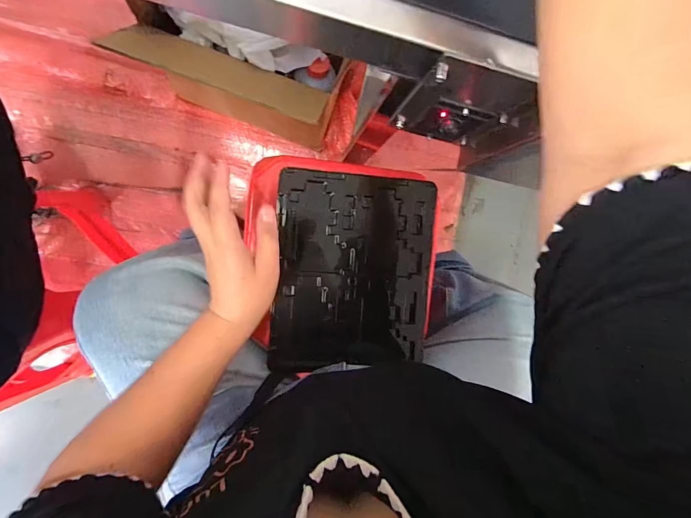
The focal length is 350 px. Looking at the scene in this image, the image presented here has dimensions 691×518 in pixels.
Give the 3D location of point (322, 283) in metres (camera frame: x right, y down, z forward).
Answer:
(-0.032, 0.034, 0.483)

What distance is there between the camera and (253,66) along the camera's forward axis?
659 mm

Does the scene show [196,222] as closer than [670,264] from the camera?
No

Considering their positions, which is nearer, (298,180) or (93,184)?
(298,180)

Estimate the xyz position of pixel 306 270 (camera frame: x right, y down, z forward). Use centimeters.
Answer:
(-5.3, 1.5, 47.9)

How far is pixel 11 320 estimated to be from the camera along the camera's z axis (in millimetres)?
447

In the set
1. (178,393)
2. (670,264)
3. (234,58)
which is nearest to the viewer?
(670,264)

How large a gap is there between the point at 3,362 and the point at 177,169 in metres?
0.630

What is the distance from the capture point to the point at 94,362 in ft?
1.372

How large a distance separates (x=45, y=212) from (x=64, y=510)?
92.5 centimetres

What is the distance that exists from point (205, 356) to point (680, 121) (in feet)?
1.159

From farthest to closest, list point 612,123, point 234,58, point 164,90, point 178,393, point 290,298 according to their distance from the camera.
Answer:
point 164,90 → point 234,58 → point 290,298 → point 178,393 → point 612,123

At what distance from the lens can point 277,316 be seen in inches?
18.65

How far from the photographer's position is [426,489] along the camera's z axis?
384mm

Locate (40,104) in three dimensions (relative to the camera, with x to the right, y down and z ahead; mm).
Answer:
(-759, -385, 867)

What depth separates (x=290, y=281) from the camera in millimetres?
477

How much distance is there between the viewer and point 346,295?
48.5 centimetres

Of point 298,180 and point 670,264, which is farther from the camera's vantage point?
point 298,180

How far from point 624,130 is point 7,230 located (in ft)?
2.170

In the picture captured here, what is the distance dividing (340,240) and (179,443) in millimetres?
291

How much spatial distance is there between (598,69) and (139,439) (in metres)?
0.392

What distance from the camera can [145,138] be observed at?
917 mm

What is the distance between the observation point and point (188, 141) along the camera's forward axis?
92.9 cm
